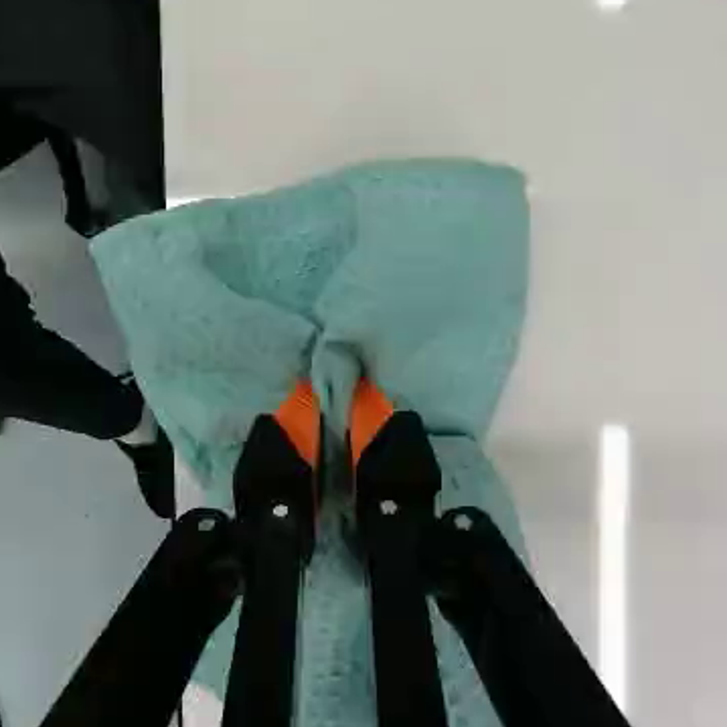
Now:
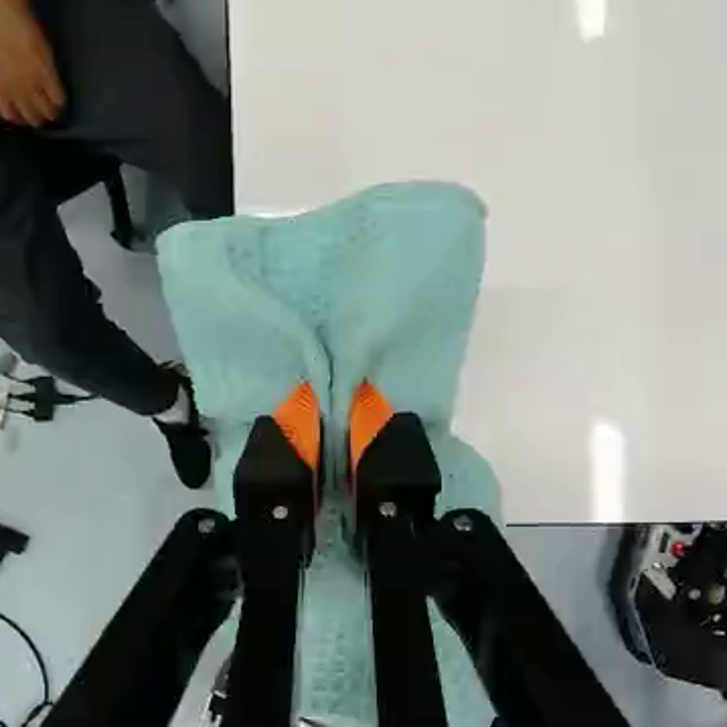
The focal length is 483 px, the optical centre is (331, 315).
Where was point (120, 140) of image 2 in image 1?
[33, 89]
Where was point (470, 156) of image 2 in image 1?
[602, 99]
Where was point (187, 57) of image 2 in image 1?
out of view
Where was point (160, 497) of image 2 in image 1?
[127, 526]
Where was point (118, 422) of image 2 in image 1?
[72, 442]
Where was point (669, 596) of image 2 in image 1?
hidden
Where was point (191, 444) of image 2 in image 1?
[157, 475]
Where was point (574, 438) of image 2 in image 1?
out of view
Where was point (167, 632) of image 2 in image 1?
on the gripper
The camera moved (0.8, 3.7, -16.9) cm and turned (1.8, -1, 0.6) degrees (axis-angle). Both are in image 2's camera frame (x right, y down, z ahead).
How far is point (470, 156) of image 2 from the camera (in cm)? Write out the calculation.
Match in image 1: (602, 99)
Lens distortion: small
With the camera's turn undone = (602, 99) rotated by (-1.8, 1, -0.6) degrees = (607, 112)
Disparity in x = 607 - 470 = 137 px
Pixels from centre = 607 - 331 = 276 px
Depth = (focal length * move right - pixels from centre * move ahead) / disparity = (483 * 0.8 - 276 * (-16.9)) / 137 = (386.4 - (-4664.4)) / 137 = 5050.8 / 137 = 36.9 cm
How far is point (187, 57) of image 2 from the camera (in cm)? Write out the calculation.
Match in image 1: out of view, so can't triangulate
Estimated depth ~ 58.3 cm
